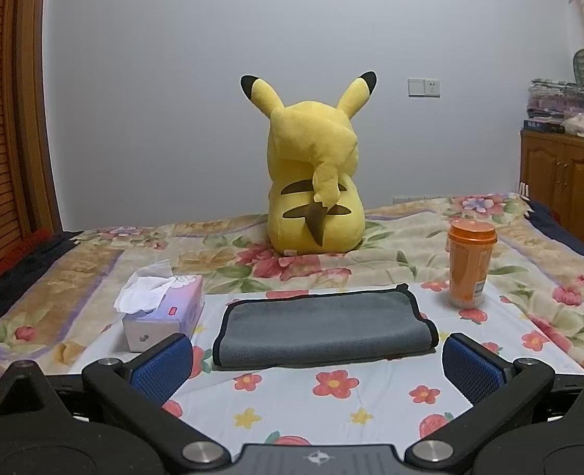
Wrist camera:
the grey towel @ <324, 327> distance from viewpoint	555mm.
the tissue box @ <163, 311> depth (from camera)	526mm.
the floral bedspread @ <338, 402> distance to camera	416mm.
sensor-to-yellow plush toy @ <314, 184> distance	853mm.
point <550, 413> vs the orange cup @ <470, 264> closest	Point <550, 413>.
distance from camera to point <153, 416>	71mm.
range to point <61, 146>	1807mm.
